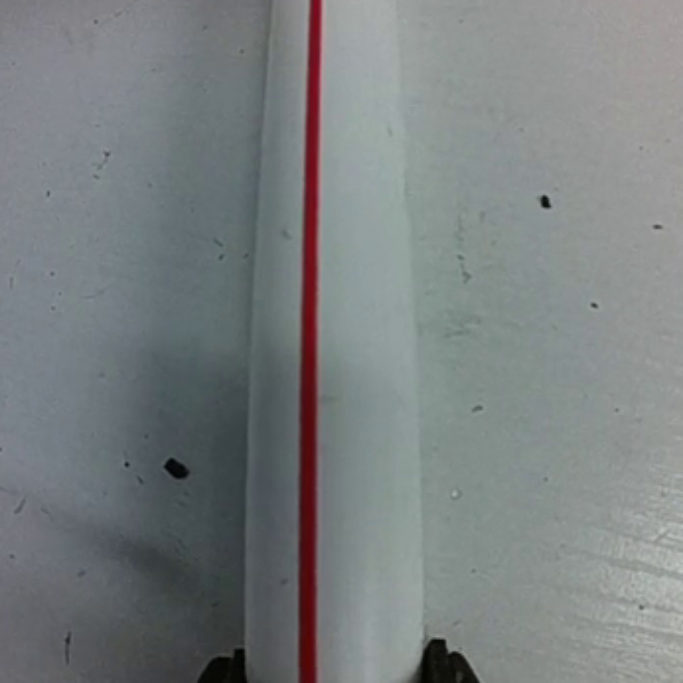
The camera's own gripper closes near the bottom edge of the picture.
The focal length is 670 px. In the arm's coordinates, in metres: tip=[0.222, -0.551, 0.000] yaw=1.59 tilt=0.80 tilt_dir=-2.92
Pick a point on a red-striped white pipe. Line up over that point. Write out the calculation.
Red-striped white pipe: at (332, 425)
Spot straight below the gripper: (346, 679)
Error right in the picture ~ 0.000 m
Error up in the picture ~ 0.039 m
Picture right, in the arm's axes = (cos(yaw), sin(yaw)) = (cos(1.59), sin(1.59)) = (-0.019, 1.000)
Picture up, in the arm's axes = (-sin(yaw), cos(yaw)) = (-1.000, -0.019)
Move = error right * picture right + error up * picture up = 0.000 * (-0.019, 1.000) + 0.039 * (-1.000, -0.019) = (-0.039, -0.001) m
New position = tip + move = (0.222, -0.551) + (-0.039, -0.001) = (0.183, -0.552) m
Distance to move = sqrt((-0.039)**2 + (-0.001)**2) = 0.039 m
Lined up already (within 0.02 m)? 0.039 >= 0.02, so no
